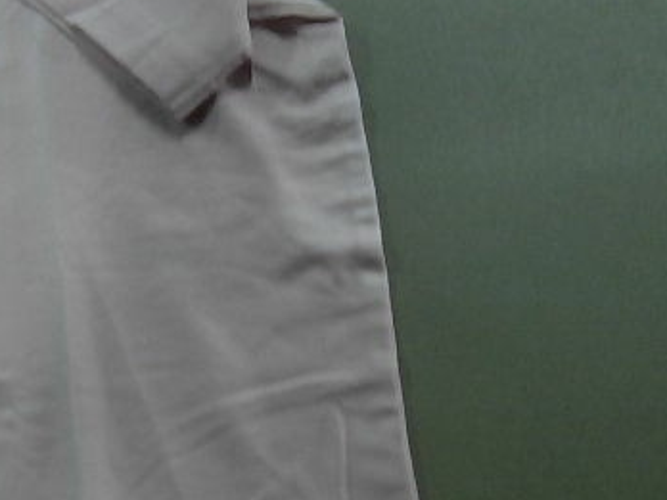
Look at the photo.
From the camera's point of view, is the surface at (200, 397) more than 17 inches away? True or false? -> false
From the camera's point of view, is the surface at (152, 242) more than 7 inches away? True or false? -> true
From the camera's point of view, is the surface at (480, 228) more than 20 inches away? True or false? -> false
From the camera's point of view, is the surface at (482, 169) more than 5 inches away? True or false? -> true
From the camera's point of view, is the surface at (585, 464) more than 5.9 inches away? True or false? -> true
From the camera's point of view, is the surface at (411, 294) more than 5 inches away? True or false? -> true
